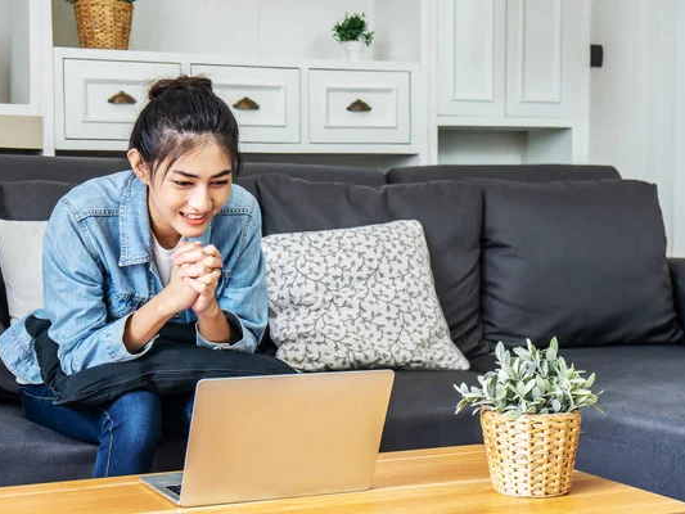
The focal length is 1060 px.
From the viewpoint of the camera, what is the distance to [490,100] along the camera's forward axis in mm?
3550

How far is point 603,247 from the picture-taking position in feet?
8.64

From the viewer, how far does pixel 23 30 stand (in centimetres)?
309

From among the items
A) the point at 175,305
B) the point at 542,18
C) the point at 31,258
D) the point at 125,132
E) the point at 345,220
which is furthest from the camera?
the point at 542,18

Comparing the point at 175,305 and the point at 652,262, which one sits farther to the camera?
the point at 652,262

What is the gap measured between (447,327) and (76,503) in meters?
1.34

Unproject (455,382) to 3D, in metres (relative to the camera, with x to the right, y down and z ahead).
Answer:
(0.23, 0.26, 2.19)

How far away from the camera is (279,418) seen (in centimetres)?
126

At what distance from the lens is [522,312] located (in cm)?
254

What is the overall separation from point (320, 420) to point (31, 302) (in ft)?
3.16

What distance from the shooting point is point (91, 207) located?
1.71 m

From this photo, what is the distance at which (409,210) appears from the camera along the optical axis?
2.53 meters

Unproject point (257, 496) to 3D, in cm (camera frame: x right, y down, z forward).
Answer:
(-10, 29, 128)

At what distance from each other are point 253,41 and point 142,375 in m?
2.22

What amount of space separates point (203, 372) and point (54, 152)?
1.61 metres

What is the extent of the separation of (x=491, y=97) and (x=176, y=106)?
206 centimetres

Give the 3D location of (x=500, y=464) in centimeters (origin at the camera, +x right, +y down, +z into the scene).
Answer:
(19, 26, 131)

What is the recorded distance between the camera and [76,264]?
1.68 m

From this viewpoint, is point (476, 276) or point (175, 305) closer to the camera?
point (175, 305)

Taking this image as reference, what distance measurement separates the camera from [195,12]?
3.57m

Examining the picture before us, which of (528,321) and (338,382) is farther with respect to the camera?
(528,321)

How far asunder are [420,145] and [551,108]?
0.54m

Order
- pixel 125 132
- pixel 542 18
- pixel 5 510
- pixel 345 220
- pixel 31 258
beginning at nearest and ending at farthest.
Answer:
pixel 5 510, pixel 31 258, pixel 345 220, pixel 125 132, pixel 542 18
